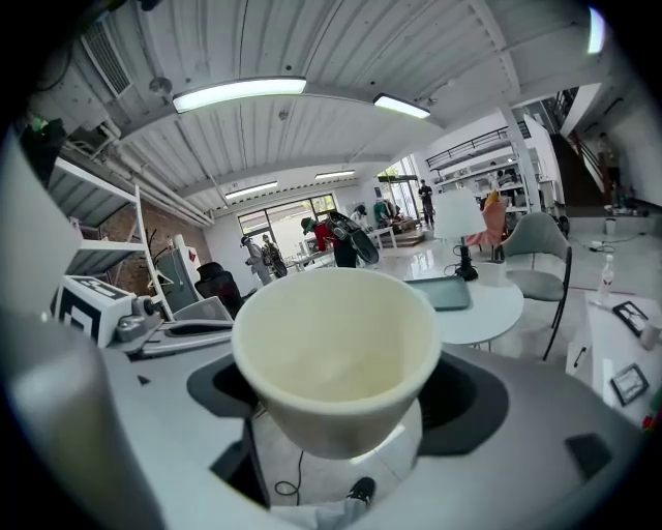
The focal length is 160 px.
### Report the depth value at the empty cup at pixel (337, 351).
Around 4.0 in

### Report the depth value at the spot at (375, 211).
Around 209.9 in

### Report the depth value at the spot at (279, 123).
Around 71.7 in

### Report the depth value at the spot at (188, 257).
Around 64.4 in

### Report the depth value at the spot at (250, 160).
Around 98.2 in

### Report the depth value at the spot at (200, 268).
Around 56.1 in

